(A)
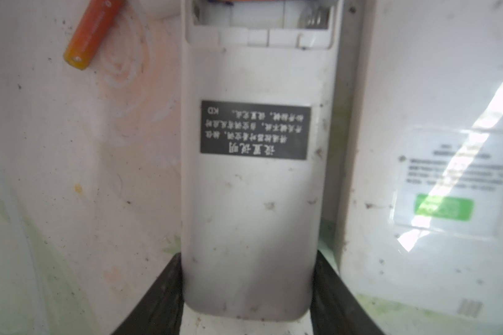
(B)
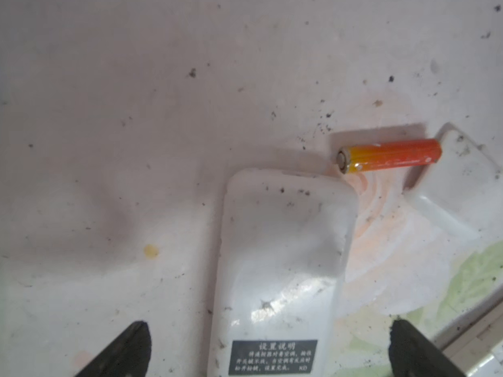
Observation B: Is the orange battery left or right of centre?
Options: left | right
right
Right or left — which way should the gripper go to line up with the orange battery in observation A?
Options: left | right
left
